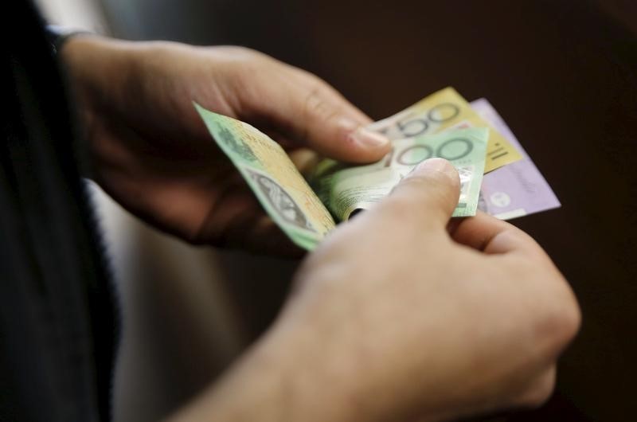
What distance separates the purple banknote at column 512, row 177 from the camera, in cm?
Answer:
Roughly 41.1 cm.
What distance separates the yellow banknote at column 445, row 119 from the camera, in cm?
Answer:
Roughly 44.4 cm.
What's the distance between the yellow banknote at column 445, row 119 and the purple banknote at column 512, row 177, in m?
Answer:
Close to 0.055 m.
